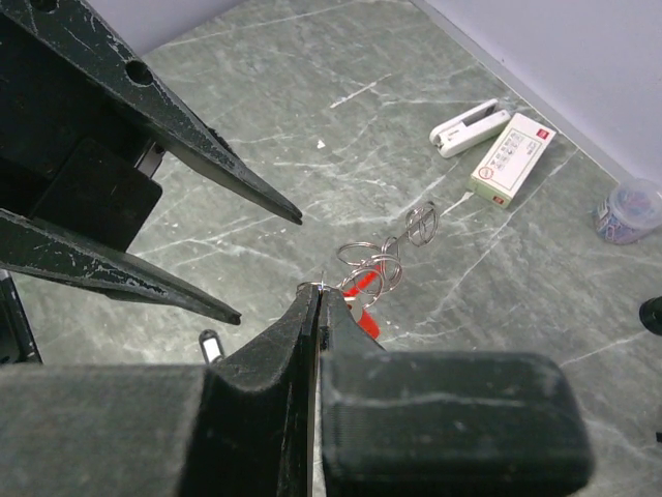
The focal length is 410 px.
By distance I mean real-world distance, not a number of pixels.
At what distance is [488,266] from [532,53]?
30.9 cm

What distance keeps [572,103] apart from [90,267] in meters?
0.601

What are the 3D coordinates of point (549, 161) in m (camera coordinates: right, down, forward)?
(0.275, -0.110, 0.527)

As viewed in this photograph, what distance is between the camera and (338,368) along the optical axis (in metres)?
0.034

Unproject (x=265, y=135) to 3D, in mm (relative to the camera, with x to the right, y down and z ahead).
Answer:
(-104, -156, 576)

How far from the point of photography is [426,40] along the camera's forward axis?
0.621 metres

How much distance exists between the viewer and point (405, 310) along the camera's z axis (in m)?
0.468

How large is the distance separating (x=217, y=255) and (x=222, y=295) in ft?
0.176

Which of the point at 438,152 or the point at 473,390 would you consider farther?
the point at 438,152

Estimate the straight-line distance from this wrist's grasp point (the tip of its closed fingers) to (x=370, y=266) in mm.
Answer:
339

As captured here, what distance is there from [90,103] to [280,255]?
1.164 feet

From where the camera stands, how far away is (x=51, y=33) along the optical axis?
0.131 m

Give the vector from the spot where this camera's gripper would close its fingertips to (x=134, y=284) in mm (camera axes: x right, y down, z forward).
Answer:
(-73, -2, 1)

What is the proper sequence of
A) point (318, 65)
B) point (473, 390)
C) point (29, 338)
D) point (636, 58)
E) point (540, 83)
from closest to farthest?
1. point (473, 390)
2. point (636, 58)
3. point (29, 338)
4. point (540, 83)
5. point (318, 65)

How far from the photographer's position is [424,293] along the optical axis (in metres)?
0.474

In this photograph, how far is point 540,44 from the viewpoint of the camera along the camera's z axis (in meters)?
0.532

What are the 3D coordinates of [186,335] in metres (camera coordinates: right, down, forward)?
(-0.178, 0.106, 0.475)

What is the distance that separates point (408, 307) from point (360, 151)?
221 mm

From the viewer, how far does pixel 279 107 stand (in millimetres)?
593

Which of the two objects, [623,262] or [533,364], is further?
[623,262]

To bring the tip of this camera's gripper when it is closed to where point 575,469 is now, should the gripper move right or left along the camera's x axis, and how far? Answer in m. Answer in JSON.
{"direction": "right", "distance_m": 0.020}

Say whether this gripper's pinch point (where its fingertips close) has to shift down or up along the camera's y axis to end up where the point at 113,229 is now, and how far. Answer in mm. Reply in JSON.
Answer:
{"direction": "up", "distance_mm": 24}

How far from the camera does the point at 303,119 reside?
22.89 inches

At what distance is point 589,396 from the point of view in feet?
1.379

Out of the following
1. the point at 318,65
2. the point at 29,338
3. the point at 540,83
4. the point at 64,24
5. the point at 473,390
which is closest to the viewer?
the point at 473,390

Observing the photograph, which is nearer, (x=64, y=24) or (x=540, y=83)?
(x=64, y=24)

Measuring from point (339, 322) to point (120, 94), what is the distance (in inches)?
4.52
